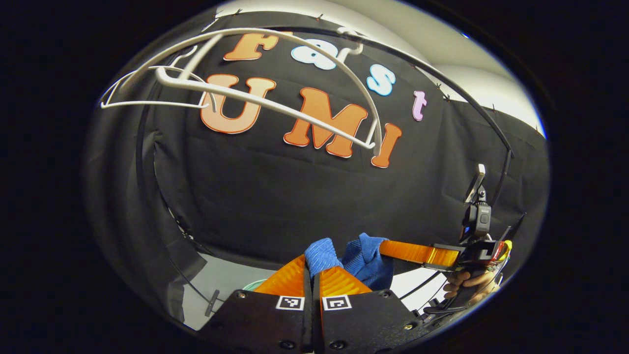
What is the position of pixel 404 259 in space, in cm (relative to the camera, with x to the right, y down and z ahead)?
(11.0, 11.2, 14.7)

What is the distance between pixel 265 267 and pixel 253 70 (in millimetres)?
1420

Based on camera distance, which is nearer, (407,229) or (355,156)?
(355,156)

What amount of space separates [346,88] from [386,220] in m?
1.081

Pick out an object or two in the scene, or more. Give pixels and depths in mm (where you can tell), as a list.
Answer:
- white hanger (255, 98)
- blue cloth (364, 258): 190 mm

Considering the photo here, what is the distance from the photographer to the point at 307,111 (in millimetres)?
643

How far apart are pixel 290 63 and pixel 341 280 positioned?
0.809 metres

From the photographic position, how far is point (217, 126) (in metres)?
0.563

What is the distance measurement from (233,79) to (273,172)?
54.4 cm

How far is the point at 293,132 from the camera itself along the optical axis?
67.1 cm

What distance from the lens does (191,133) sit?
1.804 feet

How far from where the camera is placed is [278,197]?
815mm

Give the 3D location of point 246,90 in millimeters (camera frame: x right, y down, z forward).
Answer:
(-290, -426, 519)

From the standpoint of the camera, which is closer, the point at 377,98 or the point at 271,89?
the point at 271,89

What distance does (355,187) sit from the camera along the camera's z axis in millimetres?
916

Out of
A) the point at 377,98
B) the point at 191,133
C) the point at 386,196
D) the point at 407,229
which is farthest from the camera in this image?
the point at 407,229

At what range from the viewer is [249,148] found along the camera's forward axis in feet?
2.177

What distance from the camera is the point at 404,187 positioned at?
3.422ft
